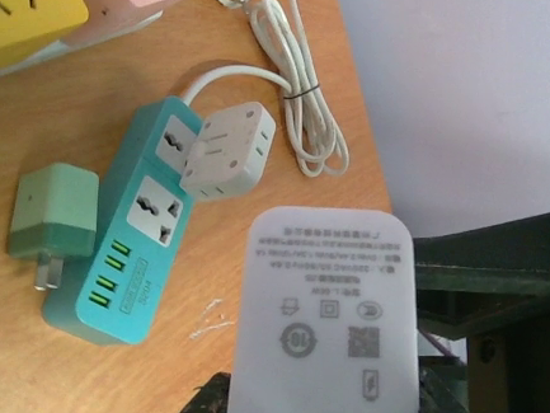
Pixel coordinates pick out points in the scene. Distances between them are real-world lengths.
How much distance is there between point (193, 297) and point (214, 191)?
0.10 metres

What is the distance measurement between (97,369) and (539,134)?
1.814 feet

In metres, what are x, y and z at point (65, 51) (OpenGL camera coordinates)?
(-0.120, 0.089, -0.300)

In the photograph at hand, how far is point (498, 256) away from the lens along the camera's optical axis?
4.37 inches

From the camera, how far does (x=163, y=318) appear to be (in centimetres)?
33.9

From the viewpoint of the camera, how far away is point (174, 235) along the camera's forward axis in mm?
317

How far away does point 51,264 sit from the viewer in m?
0.26

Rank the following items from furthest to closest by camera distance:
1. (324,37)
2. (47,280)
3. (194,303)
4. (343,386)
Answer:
(324,37) > (194,303) > (47,280) > (343,386)

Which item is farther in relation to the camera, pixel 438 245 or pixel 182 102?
pixel 182 102

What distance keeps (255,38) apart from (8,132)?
10.15 inches

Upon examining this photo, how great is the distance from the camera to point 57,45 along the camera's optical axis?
0.28 meters

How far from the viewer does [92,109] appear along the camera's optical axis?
32.0 centimetres

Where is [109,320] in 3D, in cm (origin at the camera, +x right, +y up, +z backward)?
(-8.8, -6.2, -27.3)

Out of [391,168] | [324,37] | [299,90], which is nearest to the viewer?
[299,90]

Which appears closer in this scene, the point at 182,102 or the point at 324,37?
the point at 182,102

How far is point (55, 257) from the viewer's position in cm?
25.9

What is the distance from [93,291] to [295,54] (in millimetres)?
288

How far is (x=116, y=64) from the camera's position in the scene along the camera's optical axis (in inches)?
13.42

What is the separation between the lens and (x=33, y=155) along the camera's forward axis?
28.6 cm

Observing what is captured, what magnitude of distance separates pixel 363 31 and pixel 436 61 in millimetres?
107

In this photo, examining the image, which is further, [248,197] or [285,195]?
[285,195]

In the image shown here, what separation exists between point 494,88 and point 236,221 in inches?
15.43

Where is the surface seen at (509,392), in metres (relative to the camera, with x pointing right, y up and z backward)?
(0.066, -0.053, -0.133)
